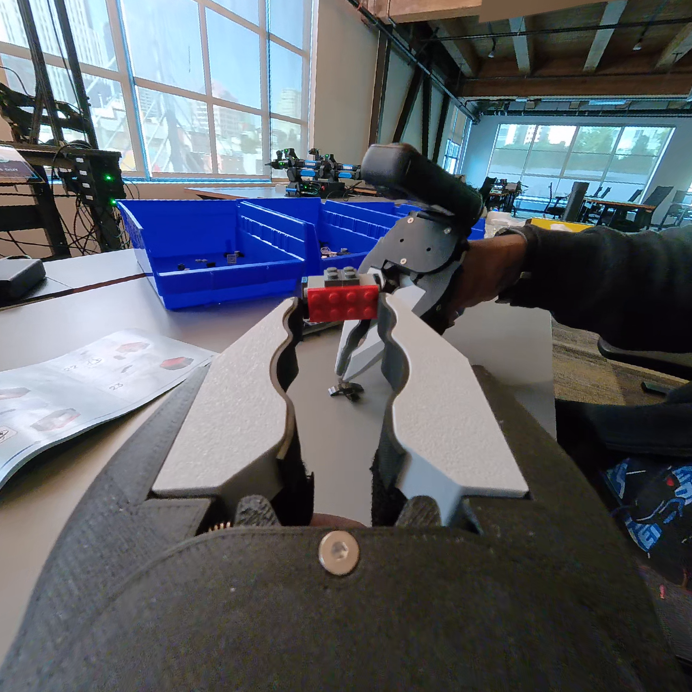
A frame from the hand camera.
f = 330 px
Q: Could you estimate how far point (583, 395) is from the camera? Give it in m.
A: 1.769 metres.
Q: Camera distance of point (339, 503)? Give it in m.
A: 0.206 metres.
Q: Is point (420, 415) located more distant from the camera compared to point (98, 91)?
A: No.
